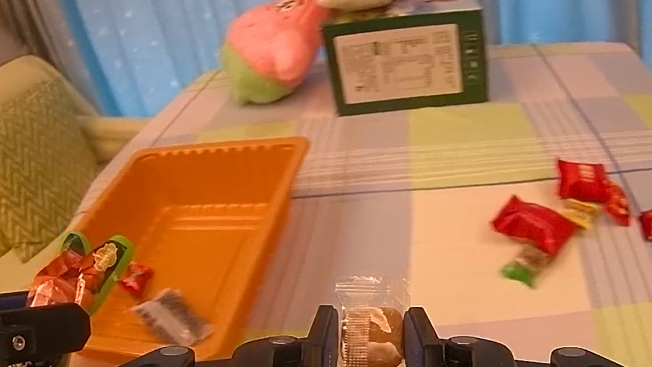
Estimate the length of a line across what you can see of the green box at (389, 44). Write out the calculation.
Real size ≈ 20.2 cm
Endpoints: (326, 51), (483, 36)
Size in the image = sqrt((483 - 326)^2 + (51 - 36)^2) = 158 px
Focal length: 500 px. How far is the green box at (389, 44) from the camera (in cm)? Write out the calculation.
Depth = focal length * real size / size in the image = 500 * 20.2 / 158 = 63.9 cm
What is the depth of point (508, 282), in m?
0.389
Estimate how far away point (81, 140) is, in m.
1.247
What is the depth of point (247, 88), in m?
0.711
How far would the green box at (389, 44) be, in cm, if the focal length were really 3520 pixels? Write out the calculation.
Depth = focal length * real size / size in the image = 3520 * 20.2 / 158 = 450.0 cm
